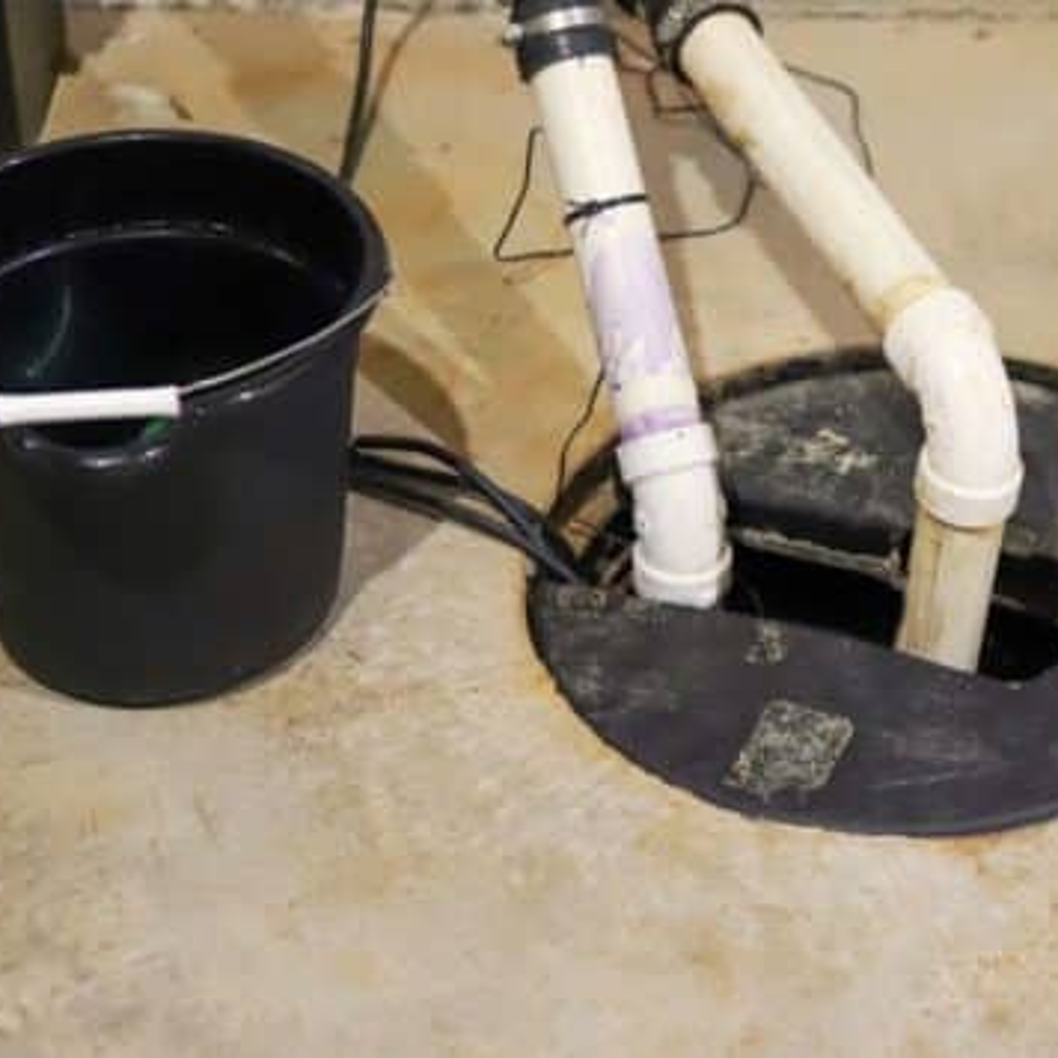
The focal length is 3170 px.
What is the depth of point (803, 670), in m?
1.908
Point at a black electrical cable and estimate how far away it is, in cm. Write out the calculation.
Pixel: (459, 497)
Endpoints: (352, 444), (581, 572)
Apparent size = sqrt((581 - 352)**2 + (572 - 444)**2) = 262 px
Real size ~ 16.6 cm
Distance = focal length * real size / apparent size = 3170 * 16.6 / 262 = 200.8 cm
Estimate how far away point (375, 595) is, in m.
1.941
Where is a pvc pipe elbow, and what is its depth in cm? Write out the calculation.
Pixel: (961, 408)
Endpoints: (937, 289), (985, 527)
Apparent size = sqrt((985 - 937)**2 + (527 - 289)**2) = 243 px
Real size ~ 14.3 cm
Distance = focal length * real size / apparent size = 3170 * 14.3 / 243 = 186.5 cm
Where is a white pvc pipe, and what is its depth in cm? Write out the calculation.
Pixel: (907, 322)
Endpoints: (735, 13), (973, 667)
Apparent size = sqrt((973 - 735)**2 + (667 - 13)**2) = 696 px
Real size ~ 42.1 cm
Distance = focal length * real size / apparent size = 3170 * 42.1 / 696 = 191.7 cm
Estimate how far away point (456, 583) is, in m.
1.950
